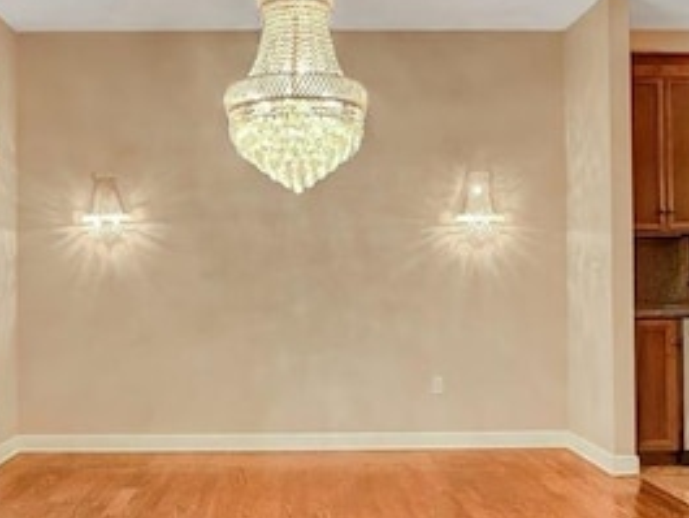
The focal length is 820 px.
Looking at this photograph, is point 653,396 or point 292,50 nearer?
point 292,50

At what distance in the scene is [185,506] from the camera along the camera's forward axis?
427 centimetres

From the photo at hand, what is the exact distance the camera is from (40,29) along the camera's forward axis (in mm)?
5610

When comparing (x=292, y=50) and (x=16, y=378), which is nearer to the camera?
(x=292, y=50)

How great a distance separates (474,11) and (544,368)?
246cm

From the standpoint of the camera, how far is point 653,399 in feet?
17.7

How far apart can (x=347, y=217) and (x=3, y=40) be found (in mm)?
2606

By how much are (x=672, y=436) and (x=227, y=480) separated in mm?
2850

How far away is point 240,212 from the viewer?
5.72m

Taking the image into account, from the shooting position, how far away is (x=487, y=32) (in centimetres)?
586

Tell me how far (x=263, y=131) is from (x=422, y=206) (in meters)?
2.75

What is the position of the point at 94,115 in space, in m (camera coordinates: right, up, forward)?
(-1.75, 1.00, 5.66)

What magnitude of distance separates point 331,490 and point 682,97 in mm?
3440

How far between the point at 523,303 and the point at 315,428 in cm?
169

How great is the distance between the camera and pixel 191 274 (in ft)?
18.7

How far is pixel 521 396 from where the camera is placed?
582cm

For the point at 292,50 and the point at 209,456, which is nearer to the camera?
the point at 292,50

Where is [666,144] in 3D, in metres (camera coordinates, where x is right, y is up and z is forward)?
(2.11, 0.75, 5.58)

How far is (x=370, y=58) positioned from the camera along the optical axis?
581cm

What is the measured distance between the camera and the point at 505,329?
19.1 ft

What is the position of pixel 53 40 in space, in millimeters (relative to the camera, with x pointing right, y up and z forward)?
(-2047, 1527, 5669)
